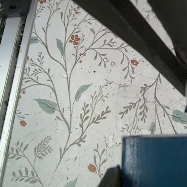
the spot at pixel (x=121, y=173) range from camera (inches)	3.8
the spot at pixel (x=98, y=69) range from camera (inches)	12.7
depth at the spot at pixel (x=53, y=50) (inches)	13.9
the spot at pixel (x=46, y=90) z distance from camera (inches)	13.3
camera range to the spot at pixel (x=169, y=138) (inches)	3.5
